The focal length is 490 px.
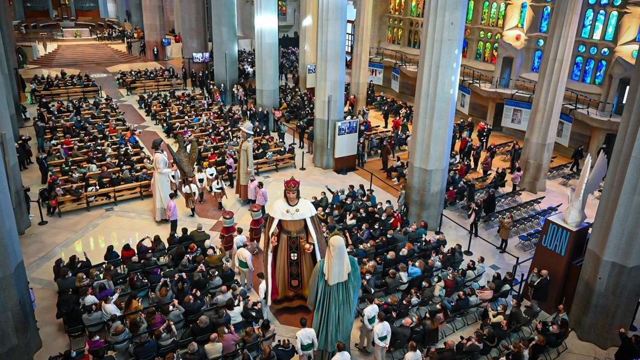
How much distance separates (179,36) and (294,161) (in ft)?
95.7

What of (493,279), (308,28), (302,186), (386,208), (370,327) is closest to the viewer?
(370,327)

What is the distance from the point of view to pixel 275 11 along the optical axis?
24780 mm

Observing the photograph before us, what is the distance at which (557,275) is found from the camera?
11.5 metres

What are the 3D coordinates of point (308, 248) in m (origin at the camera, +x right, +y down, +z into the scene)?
(-0.21, 1.32, 9.41)

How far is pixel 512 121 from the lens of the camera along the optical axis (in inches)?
869

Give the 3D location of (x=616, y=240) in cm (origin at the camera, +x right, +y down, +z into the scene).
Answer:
(601, 123, 994)

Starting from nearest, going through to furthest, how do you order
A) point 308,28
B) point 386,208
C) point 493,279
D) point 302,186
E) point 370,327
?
point 370,327 < point 493,279 < point 386,208 < point 302,186 < point 308,28

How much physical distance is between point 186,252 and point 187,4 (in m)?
26.6

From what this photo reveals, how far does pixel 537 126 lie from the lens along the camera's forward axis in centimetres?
1797

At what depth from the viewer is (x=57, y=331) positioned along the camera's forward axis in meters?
10.3

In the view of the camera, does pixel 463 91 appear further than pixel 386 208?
Yes

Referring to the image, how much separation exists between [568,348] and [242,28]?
43883 mm

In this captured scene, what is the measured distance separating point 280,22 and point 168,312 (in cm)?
4209

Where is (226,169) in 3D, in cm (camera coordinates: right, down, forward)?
(-342, -40, 1794)

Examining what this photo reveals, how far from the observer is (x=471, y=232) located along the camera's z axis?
13.7 m

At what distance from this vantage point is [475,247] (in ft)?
47.2

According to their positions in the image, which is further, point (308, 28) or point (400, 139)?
point (308, 28)

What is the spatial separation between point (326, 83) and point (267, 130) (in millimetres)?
4864

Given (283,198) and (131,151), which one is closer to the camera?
(283,198)

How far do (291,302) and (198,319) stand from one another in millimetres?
2139

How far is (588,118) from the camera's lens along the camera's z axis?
20089 millimetres

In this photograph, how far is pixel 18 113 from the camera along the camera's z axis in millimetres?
24086
